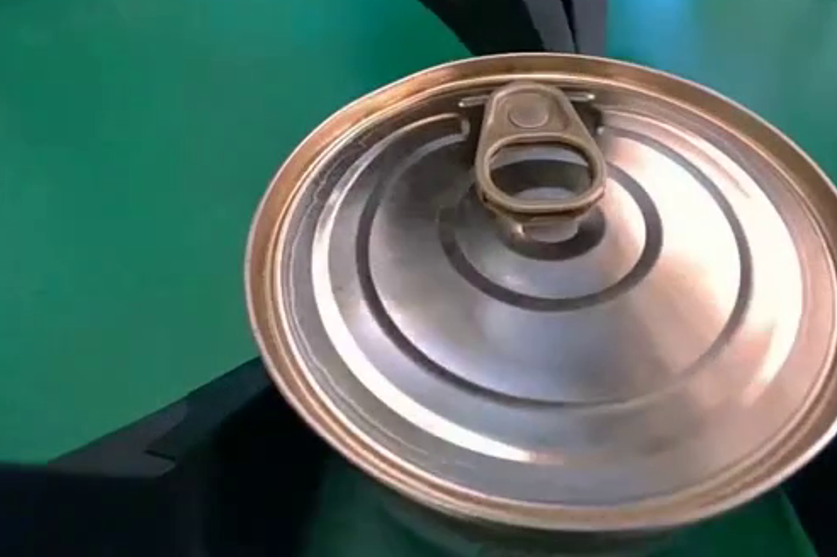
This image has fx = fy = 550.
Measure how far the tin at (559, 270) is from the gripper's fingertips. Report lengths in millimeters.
about 38 millimetres
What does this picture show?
A close-up view from above of a closed metal can with a ring-pull lid, with dark gripper parts around it and a green surface behind.
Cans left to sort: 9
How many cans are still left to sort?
There are 9 cans left to sort.
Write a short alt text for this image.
A sealed pull-tab can seen from above against a green background.
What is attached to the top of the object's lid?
A metal pull tab
